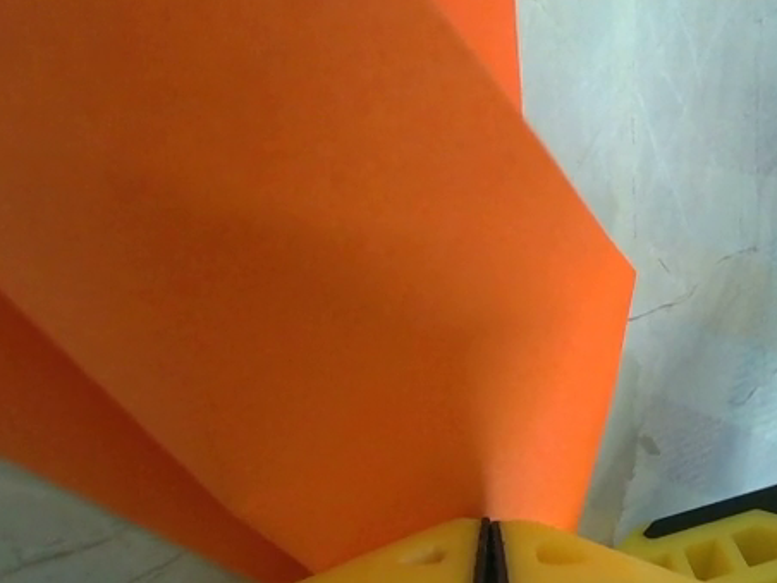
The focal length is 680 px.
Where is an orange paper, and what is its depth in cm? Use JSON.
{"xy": [238, 172], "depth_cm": 5.6}
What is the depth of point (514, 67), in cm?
8.4
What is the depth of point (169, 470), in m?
0.06
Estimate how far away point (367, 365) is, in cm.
7.1
